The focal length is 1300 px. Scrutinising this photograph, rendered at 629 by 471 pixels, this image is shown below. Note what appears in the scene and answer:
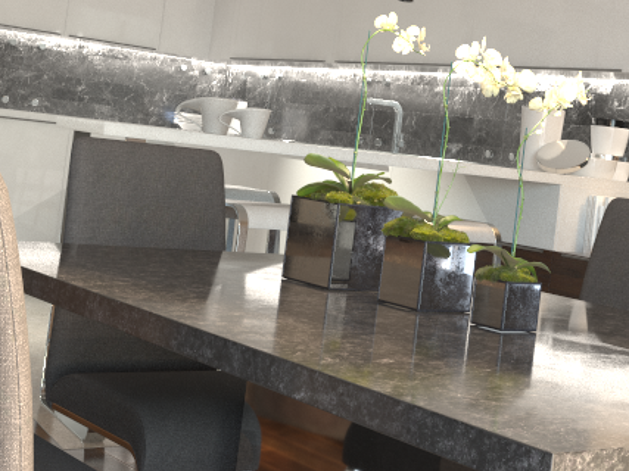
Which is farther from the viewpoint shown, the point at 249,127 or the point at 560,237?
the point at 560,237

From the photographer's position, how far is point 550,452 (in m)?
1.15

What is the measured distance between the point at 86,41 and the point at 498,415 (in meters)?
7.19

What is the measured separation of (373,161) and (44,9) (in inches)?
147

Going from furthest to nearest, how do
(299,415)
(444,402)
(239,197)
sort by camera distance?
(239,197) → (299,415) → (444,402)

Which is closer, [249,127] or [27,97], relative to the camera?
[249,127]

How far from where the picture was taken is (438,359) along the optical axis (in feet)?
5.30

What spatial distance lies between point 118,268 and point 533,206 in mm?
3319

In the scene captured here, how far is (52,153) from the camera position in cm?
765

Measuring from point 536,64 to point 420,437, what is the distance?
4758mm

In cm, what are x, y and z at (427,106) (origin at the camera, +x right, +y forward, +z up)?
(62, 704, 70)

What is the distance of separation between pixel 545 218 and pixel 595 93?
1.01 metres

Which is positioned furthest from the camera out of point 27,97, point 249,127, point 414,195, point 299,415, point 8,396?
point 27,97

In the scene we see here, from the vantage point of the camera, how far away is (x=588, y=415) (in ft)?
4.41

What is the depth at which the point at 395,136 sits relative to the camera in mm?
6939

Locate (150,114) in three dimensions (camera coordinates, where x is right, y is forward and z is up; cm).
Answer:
(-105, 860, 80)

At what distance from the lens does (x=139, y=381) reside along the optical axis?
2.72 m

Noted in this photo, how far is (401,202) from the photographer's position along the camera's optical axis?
6.87 feet

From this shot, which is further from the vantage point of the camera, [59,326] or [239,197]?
[239,197]

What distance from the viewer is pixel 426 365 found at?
1.56m

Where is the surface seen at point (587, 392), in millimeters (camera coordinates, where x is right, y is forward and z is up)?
(312, 1484, -180)

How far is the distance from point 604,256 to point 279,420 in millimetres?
1017

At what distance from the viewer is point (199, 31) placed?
8.34 m
